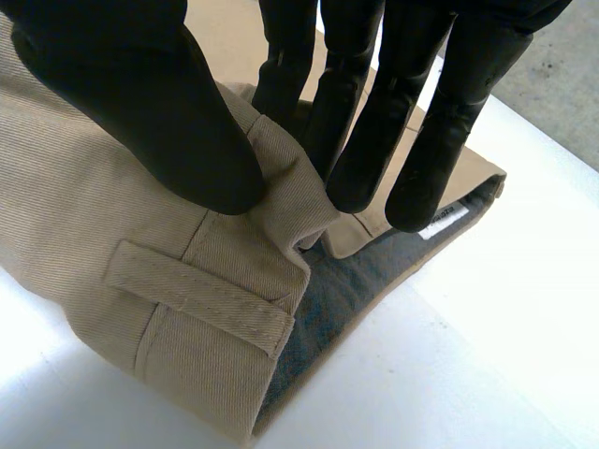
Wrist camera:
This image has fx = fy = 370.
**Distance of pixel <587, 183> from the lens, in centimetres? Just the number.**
53.4

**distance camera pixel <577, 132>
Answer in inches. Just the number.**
22.5

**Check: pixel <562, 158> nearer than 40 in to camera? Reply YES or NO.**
YES

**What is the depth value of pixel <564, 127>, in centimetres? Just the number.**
57.9

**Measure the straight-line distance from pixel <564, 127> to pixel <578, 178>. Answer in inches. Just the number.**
3.8

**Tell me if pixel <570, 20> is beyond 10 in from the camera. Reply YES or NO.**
YES

